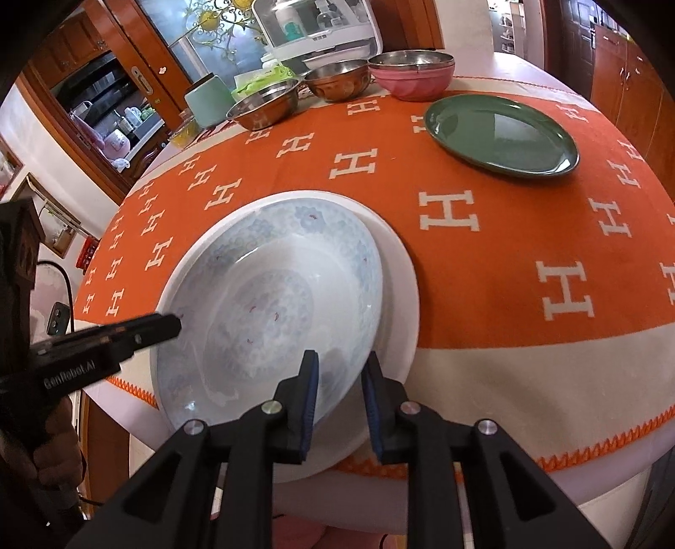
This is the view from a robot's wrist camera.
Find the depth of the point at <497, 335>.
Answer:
About 5.1 inches.
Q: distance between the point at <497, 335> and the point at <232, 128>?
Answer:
About 22.2 inches.
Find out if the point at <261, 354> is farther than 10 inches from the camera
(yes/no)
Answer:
No.
